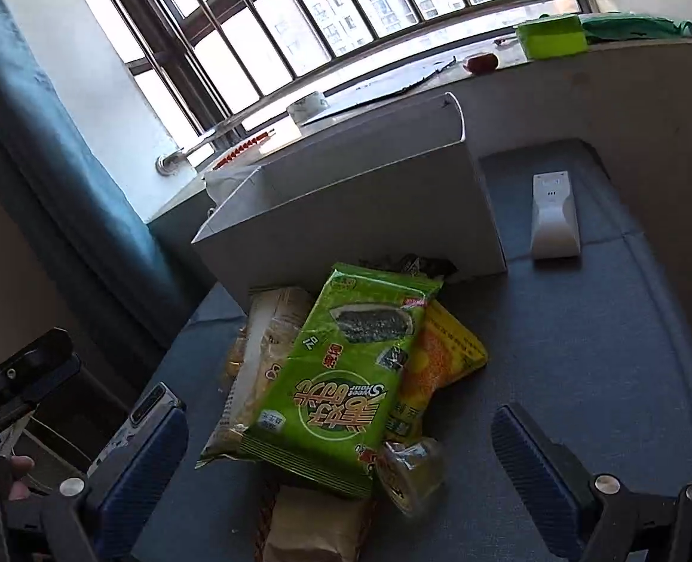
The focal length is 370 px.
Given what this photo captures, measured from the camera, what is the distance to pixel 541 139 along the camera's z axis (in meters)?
0.451

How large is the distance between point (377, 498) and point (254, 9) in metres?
1.094

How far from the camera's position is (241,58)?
91.4 centimetres

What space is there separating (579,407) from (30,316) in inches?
46.38

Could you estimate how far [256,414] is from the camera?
194mm

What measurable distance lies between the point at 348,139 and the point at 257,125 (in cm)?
85.1

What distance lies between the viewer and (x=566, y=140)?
1.416 feet

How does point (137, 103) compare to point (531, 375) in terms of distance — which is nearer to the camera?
point (531, 375)

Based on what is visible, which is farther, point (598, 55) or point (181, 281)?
point (181, 281)

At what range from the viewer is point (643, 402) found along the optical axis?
0.152 meters

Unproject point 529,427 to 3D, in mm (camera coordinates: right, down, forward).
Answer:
(49, 38, 83)

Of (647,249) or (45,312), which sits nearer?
(647,249)

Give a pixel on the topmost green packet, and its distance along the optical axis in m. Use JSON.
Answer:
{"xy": [337, 373], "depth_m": 0.206}

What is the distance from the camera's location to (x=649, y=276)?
8.25 inches

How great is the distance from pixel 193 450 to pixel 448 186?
314 mm

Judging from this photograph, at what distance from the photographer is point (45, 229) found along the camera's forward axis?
2.037ft

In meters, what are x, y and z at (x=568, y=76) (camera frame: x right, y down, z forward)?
(0.302, -0.284, 0.377)

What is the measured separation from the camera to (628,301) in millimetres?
207
